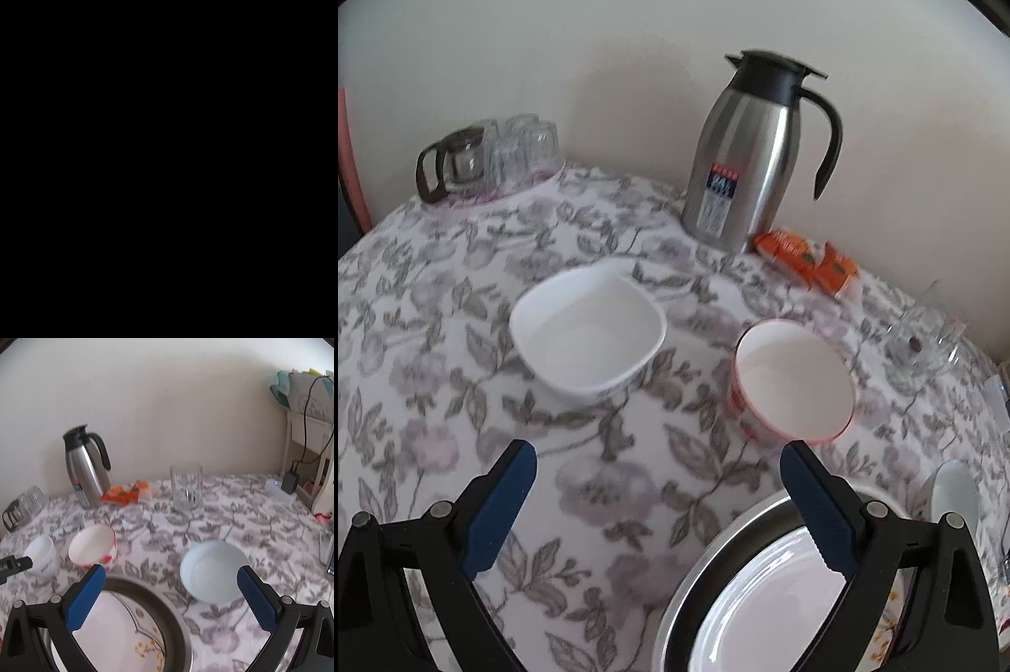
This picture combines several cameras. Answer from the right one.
distance camera to the spot at pixel (837, 381) ... 252 millimetres
the spot at pixel (758, 578) depth value ... 150 millimetres
the red-rimmed bowl at (792, 381) camera range ... 297 millimetres
camera-to-steel jug at (741, 156) distance ... 319 millimetres
the square white bowl at (588, 331) camera depth ... 294 millimetres
